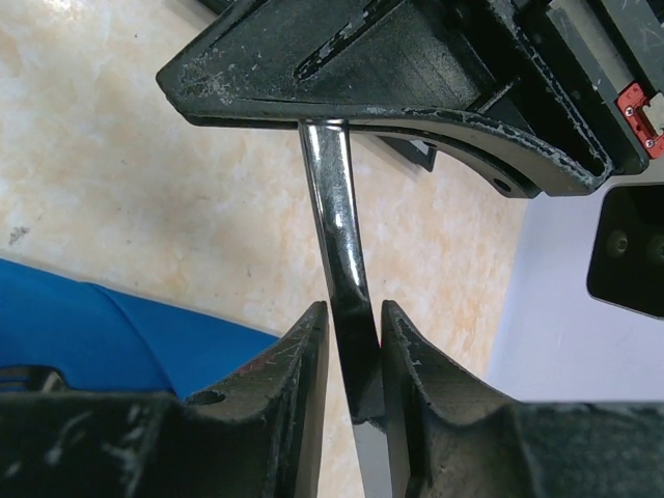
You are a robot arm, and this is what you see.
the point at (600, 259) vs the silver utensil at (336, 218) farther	the point at (600, 259)
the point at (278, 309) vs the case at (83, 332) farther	the point at (278, 309)
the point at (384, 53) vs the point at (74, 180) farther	the point at (74, 180)
